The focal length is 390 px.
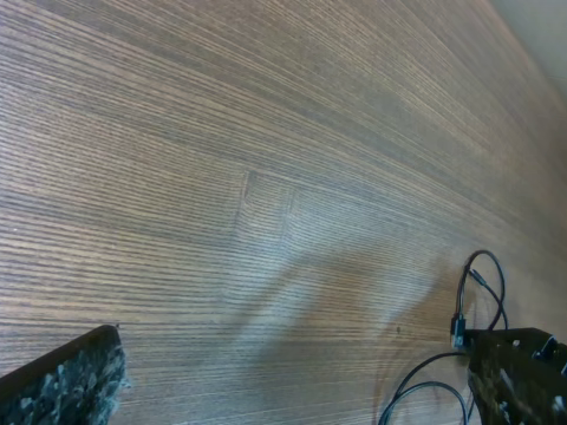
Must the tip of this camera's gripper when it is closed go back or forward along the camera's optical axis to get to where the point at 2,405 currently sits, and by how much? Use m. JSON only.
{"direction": "back", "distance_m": 0.035}

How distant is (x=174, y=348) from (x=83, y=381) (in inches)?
5.45

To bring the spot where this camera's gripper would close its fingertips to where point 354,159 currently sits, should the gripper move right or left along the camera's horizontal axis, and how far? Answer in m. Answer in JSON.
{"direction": "right", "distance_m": 0.052}

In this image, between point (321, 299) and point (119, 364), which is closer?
point (119, 364)

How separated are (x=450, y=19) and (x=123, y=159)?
0.351m

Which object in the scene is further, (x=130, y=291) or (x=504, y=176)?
(x=504, y=176)

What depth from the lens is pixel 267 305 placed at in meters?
0.248

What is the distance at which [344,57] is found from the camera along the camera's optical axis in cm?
28.7

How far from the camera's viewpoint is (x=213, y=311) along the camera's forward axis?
226 mm

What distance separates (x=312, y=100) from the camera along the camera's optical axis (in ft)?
0.880

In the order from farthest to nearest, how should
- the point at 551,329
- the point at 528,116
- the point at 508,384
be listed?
the point at 551,329
the point at 528,116
the point at 508,384

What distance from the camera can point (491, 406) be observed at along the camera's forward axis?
3.26 inches

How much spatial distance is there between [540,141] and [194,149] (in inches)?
20.63

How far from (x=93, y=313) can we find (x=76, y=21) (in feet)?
0.452

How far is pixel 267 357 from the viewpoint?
24.9 centimetres

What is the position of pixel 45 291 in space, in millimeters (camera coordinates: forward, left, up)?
(176, 107, -35)

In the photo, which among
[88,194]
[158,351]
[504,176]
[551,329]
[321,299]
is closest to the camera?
[88,194]

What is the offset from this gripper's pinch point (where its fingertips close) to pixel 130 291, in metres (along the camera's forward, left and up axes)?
(0.103, 0.081, -0.006)

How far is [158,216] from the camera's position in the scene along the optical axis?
20.6cm

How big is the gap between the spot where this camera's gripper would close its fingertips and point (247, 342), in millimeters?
155

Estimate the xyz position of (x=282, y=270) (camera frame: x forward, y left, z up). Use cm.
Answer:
(25.6, 0.0, -3.9)

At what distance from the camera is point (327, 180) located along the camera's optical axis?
0.913 ft

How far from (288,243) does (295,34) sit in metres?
0.141

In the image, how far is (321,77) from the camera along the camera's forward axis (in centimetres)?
27.3

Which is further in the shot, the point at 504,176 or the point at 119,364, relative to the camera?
the point at 504,176

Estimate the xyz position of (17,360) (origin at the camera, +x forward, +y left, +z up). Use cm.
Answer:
(17.0, 11.5, -6.4)

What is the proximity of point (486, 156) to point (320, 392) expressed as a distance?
0.321 m
